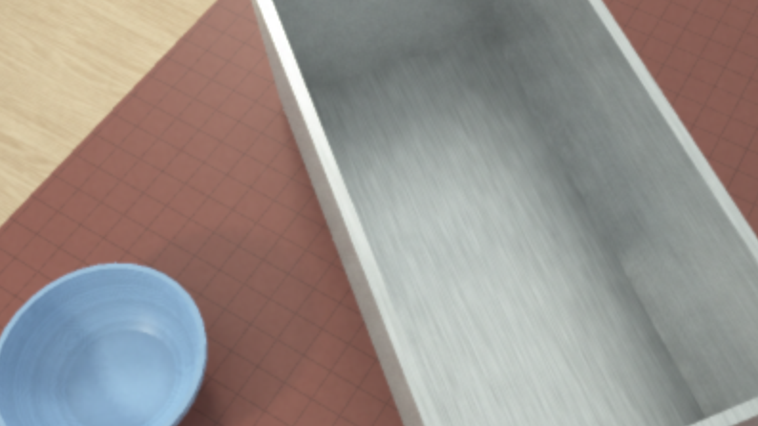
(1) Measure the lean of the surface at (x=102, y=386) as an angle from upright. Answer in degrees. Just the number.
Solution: 90
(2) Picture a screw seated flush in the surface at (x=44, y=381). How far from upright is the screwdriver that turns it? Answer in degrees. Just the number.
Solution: 44
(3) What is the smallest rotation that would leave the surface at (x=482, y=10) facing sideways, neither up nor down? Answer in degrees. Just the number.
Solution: 0
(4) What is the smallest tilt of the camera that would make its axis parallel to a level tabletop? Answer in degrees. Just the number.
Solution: 60
